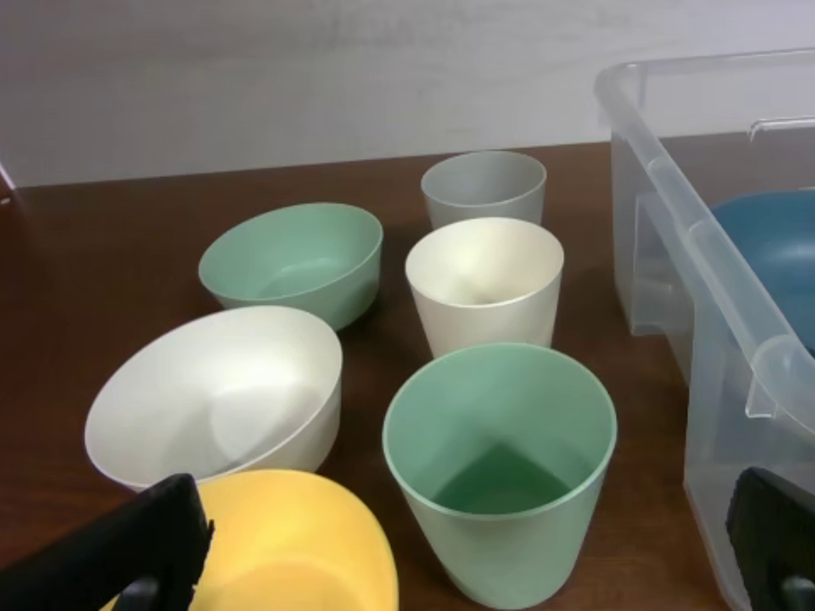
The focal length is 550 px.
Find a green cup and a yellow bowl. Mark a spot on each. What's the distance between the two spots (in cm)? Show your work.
Green cup: at (500, 418), depth ≈ 23.2 cm
Yellow bowl: at (299, 557), depth ≈ 23.3 cm
Offset across the image ≈ 10.4 cm
Depth offset = 23.3 - 23.2 = 0.1 cm
Straight-line distance = sqrt(offset across the image^2 + depth offset^2) = sqrt(10.4^2 + 0.1^2) = 10.4 cm
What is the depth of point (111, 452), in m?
0.248
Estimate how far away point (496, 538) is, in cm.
16.9
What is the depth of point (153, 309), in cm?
40.6
